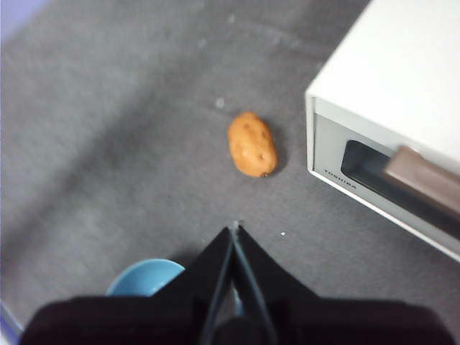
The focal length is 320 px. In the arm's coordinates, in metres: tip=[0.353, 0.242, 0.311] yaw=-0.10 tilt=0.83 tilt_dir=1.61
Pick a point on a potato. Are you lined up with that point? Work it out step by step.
Potato: pixel (251, 146)
Spot straight below the gripper: (269, 297)
Offset right in the picture ≈ -0.013 m
Offset up in the picture ≈ 0.177 m
Picture right, in the arm's axes = (cos(yaw), sin(yaw)) = (cos(-0.10), sin(-0.10)) = (0.995, -0.100)
Picture up, in the arm's axes = (-sin(yaw), cos(yaw)) = (0.100, 0.995)
Move = offset right · picture right + offset up · picture up = -0.013 · (0.995, -0.100) + 0.177 · (0.100, 0.995) = (0.005, 0.177) m
New position = tip + move = (0.353, 0.242) + (0.005, 0.177) = (0.358, 0.419) m
Length of the move = √(0.005² + 0.177²) = 0.177 m
Lined up (within 0.02 m)? 0.177 ≥ 0.02, so no
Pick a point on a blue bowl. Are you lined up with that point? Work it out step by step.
Blue bowl: pixel (147, 276)
Spot straight below the gripper: (269, 297)
Offset right in the picture ≈ -0.148 m
Offset up in the picture ≈ 0.023 m
Picture right, in the arm's axes = (cos(yaw), sin(yaw)) = (cos(-0.10), sin(-0.10)) = (0.995, -0.100)
Picture up, in the arm's axes = (-sin(yaw), cos(yaw)) = (0.100, 0.995)
Move = offset right · picture right + offset up · picture up = -0.148 · (0.995, -0.100) + 0.023 · (0.100, 0.995) = (-0.145, 0.038) m
New position = tip + move = (0.353, 0.242) + (-0.145, 0.038) = (0.208, 0.280) m
Length of the move = √((-0.145)² + 0.038²) = 0.150 m
Lined up (within 0.02 m)? 0.150 ≥ 0.02, so no
